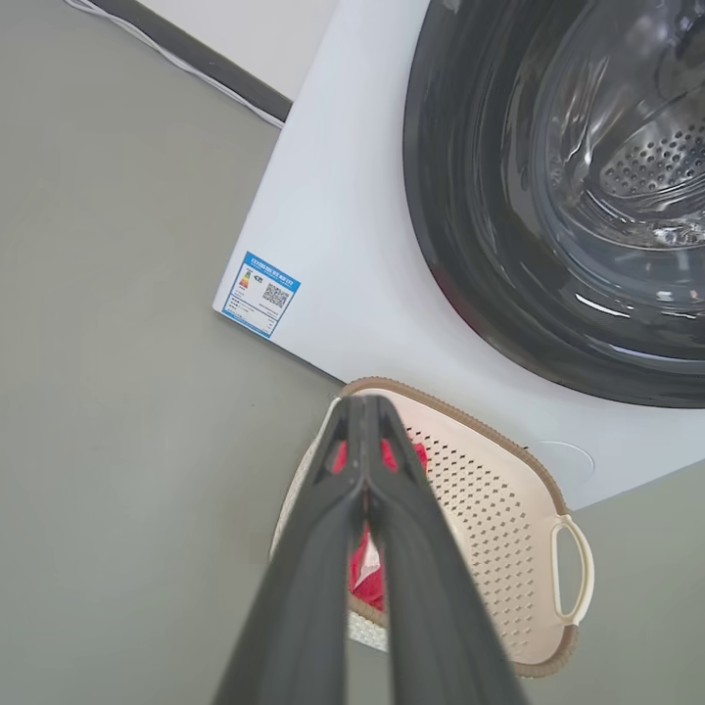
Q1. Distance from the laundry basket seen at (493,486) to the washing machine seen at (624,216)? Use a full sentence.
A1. In the real scene, the washing machine seen at (624,216) and the laundry basket seen at (493,486) are separated by 32.7 centimeters, point to point.

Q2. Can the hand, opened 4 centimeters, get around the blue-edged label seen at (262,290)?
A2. No.

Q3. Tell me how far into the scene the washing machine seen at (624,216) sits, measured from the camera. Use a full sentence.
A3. The washing machine seen at (624,216) has a depth from the camera of 43.1 centimeters.

